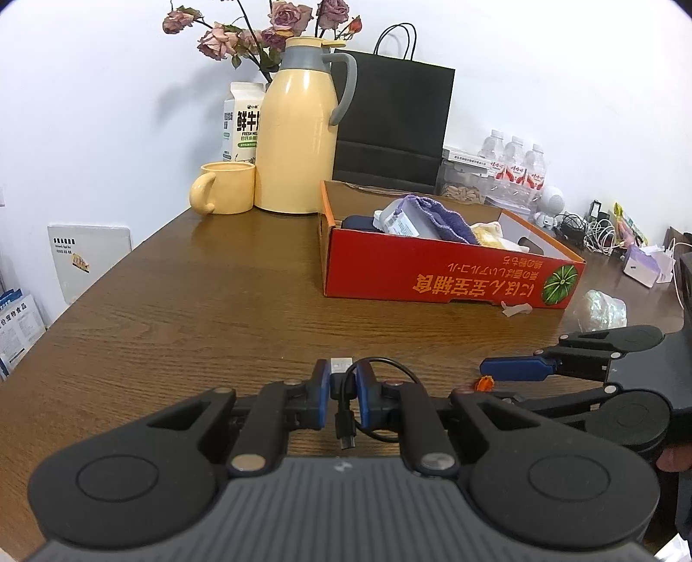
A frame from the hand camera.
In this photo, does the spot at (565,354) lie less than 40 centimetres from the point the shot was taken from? yes
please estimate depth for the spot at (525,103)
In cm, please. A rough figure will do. 64 centimetres
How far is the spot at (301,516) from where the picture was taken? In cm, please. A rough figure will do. 4 centimetres
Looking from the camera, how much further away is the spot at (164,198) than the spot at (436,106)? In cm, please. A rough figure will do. 21 centimetres
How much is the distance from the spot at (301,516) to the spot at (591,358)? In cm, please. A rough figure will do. 20 centimetres
